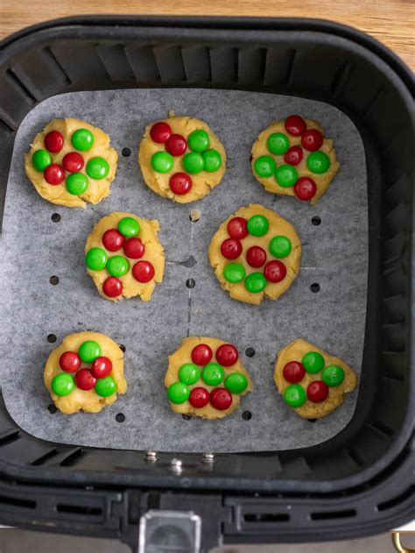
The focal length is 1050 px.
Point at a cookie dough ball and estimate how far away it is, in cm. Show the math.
Position in the image: (255, 254)
Edges: (255, 203), (256, 304)
Apparent size = √((256 - 255)² + (304 - 203)²) = 101 px
Actual size ≈ 5.8 cm
Distance = focal length × actual size / apparent size = 1050 × 5.8 / 101 = 60.3 cm
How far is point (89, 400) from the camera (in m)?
0.601
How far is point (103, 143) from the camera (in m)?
0.615
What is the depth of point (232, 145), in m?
0.619
